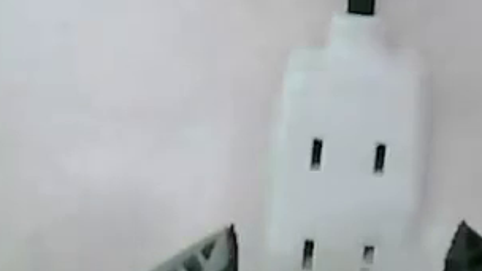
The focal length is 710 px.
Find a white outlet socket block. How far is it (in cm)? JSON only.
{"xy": [349, 152], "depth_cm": 15.7}
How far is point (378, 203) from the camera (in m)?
0.160
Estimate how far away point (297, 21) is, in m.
0.147
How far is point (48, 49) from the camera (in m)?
0.153
